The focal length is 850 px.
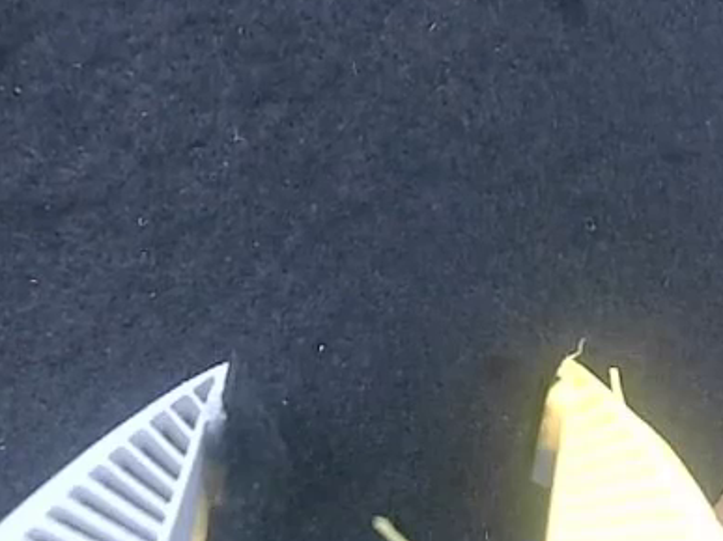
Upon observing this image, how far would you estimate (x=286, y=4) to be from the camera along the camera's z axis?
191 millimetres

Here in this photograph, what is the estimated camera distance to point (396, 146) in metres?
0.192

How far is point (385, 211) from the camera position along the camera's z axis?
186mm

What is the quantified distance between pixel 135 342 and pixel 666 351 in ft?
0.406

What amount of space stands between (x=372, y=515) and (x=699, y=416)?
86 millimetres

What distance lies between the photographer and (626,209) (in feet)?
0.693

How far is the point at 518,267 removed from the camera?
0.195 m

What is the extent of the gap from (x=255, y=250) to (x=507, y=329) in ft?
0.195

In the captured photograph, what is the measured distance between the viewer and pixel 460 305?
18.7cm

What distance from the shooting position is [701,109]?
22.9cm

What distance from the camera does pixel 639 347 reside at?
0.202 m

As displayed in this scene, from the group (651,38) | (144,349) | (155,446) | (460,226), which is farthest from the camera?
(651,38)

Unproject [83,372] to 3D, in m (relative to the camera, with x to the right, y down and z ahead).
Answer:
(-0.051, 0.019, 0.154)

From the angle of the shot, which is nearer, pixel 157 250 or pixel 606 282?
pixel 157 250

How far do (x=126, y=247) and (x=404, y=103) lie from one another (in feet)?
0.239

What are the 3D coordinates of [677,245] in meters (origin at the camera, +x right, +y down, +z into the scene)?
(0.078, -0.006, 0.214)

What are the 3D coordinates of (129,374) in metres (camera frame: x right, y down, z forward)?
(-0.043, 0.019, 0.157)

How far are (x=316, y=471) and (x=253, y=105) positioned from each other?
78 millimetres

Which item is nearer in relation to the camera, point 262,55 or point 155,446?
point 155,446

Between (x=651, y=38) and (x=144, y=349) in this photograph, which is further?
(x=651, y=38)

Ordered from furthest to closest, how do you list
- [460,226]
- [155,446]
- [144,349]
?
[460,226], [144,349], [155,446]

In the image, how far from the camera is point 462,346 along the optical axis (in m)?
0.185

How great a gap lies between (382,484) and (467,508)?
2.0 cm
